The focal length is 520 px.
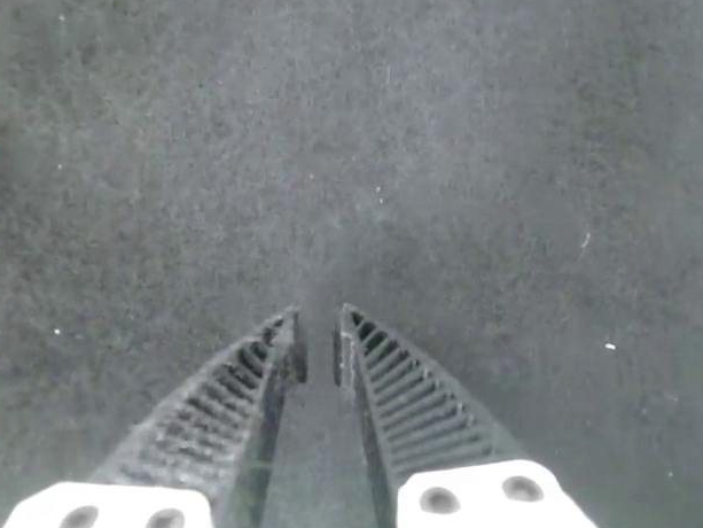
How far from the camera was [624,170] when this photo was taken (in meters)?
0.152

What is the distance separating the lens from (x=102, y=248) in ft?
0.455

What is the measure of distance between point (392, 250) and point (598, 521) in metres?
0.094

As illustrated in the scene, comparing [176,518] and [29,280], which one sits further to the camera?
[29,280]

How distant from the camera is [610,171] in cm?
15.2

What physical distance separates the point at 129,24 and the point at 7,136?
0.044 m

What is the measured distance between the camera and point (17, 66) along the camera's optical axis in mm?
139

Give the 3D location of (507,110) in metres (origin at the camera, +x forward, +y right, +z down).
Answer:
(0.150, 0.045, -0.044)

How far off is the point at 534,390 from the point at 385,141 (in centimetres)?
8.1

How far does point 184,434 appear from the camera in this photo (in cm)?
8.6

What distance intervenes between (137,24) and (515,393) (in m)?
0.146

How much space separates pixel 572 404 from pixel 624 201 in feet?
0.197

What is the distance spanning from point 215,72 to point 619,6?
0.394 ft

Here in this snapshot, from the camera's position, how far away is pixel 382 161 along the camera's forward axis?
0.146 meters

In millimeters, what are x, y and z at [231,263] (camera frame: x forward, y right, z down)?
(141, -33, 0)

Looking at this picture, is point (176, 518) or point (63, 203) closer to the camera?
point (176, 518)

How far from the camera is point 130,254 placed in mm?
139

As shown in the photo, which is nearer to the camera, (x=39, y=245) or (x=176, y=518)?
(x=176, y=518)

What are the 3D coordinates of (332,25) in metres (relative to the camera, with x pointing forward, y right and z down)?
(0.147, -0.006, -0.067)

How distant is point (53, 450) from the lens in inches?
5.33

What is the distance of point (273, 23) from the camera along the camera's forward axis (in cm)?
14.6
